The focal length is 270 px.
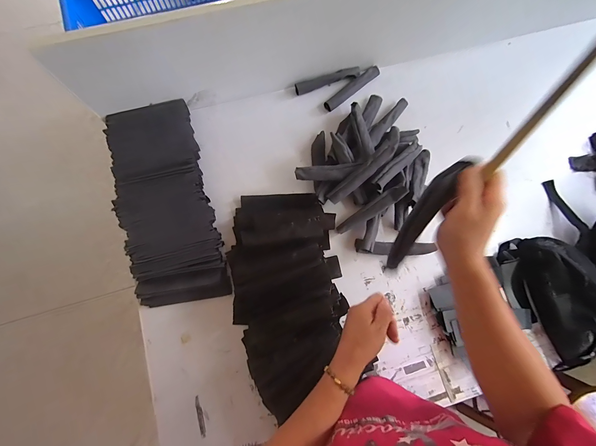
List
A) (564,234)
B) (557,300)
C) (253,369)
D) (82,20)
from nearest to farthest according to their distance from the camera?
(253,369) → (557,300) → (564,234) → (82,20)

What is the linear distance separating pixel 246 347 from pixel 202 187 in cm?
39.4

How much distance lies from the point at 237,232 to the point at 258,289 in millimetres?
145

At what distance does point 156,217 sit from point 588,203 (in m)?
1.108

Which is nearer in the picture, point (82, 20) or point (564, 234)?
point (564, 234)

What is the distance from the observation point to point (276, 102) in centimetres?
73.7

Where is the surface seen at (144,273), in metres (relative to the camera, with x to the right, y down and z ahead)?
(-0.344, 0.113, 0.599)

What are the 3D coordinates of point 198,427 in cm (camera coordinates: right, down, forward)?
(-21.1, 43.6, 56.9)

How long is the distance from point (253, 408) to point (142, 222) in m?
0.487

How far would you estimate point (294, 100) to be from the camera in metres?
0.743

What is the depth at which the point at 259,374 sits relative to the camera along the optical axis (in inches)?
21.25

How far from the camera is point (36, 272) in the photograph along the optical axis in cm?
163.2

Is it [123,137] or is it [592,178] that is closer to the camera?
[123,137]

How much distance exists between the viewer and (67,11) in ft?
2.441

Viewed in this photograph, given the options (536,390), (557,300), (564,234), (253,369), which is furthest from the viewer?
(564,234)

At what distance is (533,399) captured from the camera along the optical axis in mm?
320

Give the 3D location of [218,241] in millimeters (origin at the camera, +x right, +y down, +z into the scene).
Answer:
(-183, 44, 617)

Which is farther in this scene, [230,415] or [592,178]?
[592,178]

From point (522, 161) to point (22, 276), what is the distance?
2426mm

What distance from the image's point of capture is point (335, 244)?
0.663 metres

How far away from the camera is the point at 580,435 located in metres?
0.262

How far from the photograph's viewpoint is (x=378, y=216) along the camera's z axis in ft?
2.141

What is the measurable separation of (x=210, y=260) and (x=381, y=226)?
42.7cm
